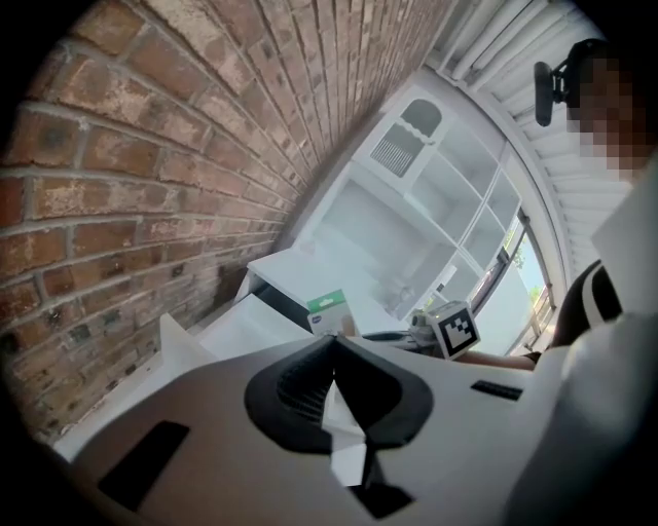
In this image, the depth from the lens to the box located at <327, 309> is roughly 0.249 m.
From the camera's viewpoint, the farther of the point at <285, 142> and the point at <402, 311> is the point at <402, 311>.
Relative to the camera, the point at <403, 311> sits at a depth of 0.781 m.
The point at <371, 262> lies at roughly 0.999 m from the camera.
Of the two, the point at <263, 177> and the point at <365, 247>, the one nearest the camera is the point at <263, 177>.
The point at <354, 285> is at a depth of 0.869 m.
